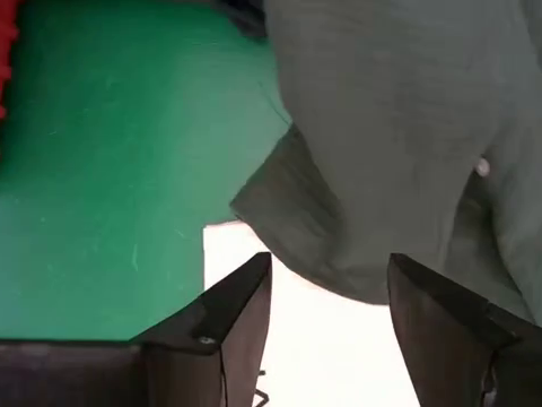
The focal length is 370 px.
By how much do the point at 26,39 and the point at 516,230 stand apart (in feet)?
1.341

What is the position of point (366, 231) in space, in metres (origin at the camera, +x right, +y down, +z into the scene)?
(0.065, 0.019, 0.244)

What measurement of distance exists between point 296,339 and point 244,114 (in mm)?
172

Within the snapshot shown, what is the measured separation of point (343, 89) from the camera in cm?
24.4

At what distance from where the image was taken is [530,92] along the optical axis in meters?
0.238

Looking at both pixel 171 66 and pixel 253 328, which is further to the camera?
pixel 171 66

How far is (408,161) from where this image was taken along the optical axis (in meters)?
0.243

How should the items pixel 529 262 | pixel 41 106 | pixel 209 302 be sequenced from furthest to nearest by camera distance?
1. pixel 41 106
2. pixel 529 262
3. pixel 209 302

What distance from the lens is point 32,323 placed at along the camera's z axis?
307mm

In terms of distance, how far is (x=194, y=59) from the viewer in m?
0.292

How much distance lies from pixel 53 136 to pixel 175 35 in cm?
13.1

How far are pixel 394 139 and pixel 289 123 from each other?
7.9cm

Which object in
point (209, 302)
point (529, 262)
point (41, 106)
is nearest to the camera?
point (209, 302)

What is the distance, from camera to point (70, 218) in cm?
30.5

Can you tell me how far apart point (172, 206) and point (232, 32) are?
0.472ft

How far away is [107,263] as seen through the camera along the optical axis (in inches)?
11.72

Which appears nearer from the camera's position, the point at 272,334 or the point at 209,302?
the point at 209,302

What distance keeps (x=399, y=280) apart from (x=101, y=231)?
10.62 inches

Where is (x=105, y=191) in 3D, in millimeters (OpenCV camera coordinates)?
(-134, -10, 301)

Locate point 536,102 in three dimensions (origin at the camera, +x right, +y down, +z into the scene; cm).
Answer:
(17.9, -6.8, 23.7)

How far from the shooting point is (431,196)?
0.779ft

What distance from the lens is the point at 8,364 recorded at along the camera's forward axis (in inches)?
1.44

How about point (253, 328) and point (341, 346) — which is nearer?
point (253, 328)
